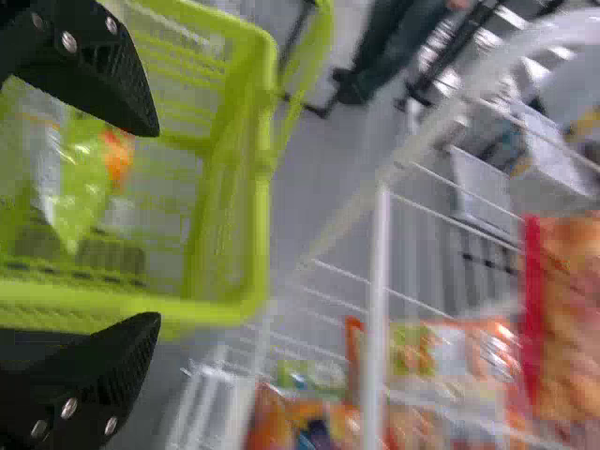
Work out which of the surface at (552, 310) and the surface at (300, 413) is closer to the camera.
The surface at (552, 310)

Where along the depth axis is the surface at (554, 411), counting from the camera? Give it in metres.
0.253 m

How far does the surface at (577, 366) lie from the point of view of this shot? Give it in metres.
0.250 m

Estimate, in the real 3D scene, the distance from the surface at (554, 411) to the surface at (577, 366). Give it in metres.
0.035 m

